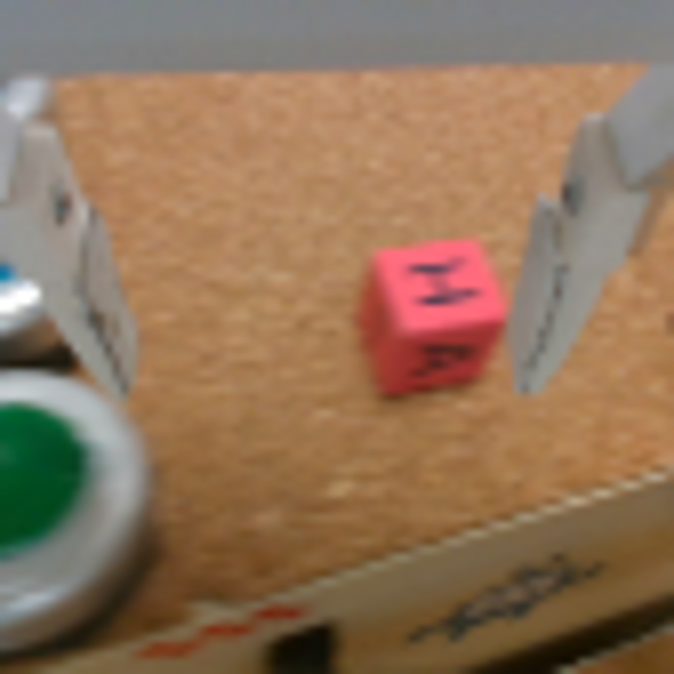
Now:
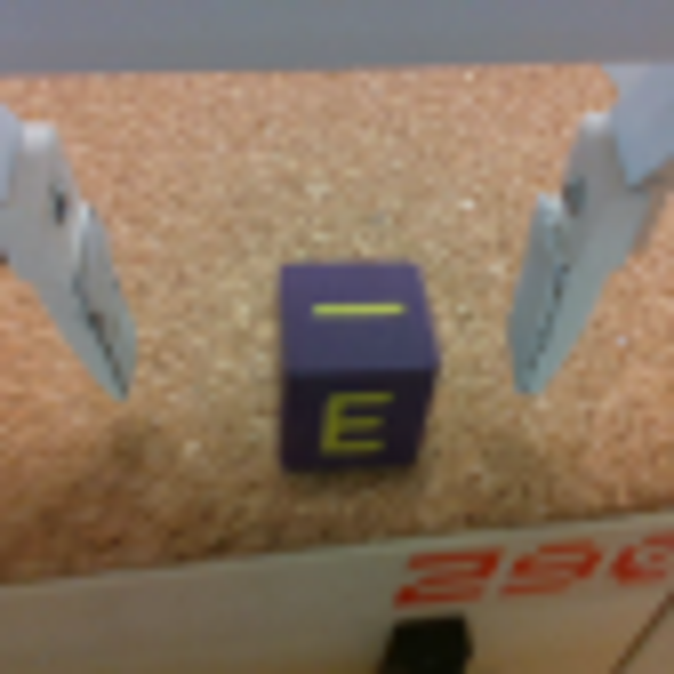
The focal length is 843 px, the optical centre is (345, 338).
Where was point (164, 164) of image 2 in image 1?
[495, 165]
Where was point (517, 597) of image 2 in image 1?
out of view
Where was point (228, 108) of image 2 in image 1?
[508, 106]
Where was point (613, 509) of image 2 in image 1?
out of view
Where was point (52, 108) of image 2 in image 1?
[384, 124]
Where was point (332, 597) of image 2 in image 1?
out of view
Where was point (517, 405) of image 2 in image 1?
out of view
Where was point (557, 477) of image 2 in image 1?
out of view
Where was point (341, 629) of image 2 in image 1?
out of view
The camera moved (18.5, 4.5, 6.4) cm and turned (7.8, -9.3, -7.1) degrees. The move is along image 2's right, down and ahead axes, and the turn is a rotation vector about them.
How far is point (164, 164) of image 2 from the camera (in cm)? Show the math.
In image 1: (495, 165)
Lens distortion: small
Without the rotation = (495, 165) rotated by (-7.8, 9.3, 7.1) degrees = (652, 306)
Disparity in x = 652 - 164 = 488 px
Pixels from centre = 652 - 345 = 307 px
Depth = (focal length * move right - pixels from centre * move ahead) / disparity = (843 * 18.5 - 307 * 6.4) / 488 = (15595.5 - 1964.8) / 488 = 13630.7 / 488 = 27.9 cm
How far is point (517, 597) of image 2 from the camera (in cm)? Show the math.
In image 1: out of view, so can't triangulate
Depth by eye ≈ 22.6 cm
